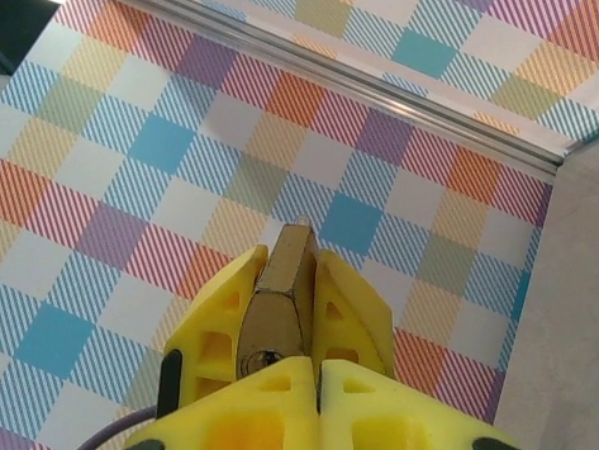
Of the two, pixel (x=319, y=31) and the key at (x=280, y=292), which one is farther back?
pixel (x=319, y=31)
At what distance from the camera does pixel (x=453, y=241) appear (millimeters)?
854 mm
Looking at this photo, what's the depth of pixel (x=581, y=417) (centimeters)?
55.2 cm
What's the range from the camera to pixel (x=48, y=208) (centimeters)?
80.5 cm
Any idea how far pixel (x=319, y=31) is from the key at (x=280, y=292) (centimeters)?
78.9 cm
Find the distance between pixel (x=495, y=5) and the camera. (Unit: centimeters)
63.3 cm
